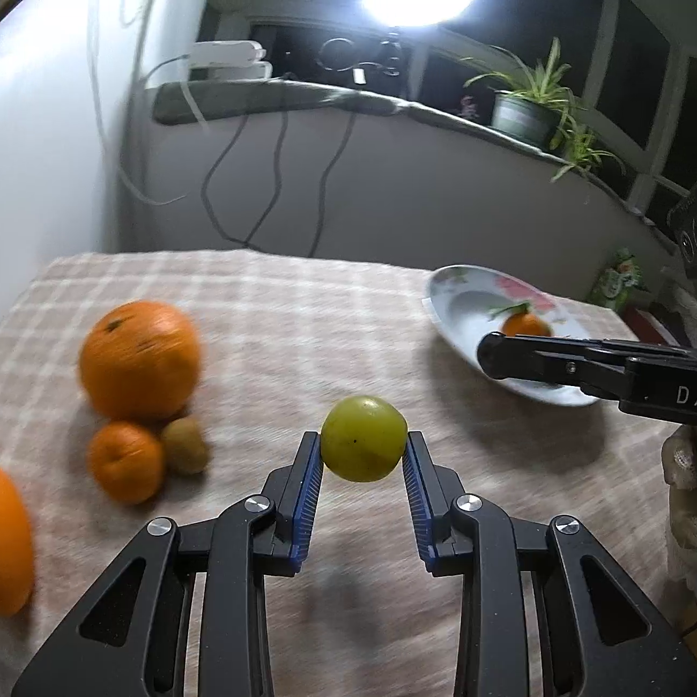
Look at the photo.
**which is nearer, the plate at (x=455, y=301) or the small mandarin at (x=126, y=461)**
The small mandarin.

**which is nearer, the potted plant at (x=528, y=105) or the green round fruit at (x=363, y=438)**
The green round fruit.

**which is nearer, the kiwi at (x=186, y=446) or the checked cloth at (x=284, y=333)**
The kiwi.

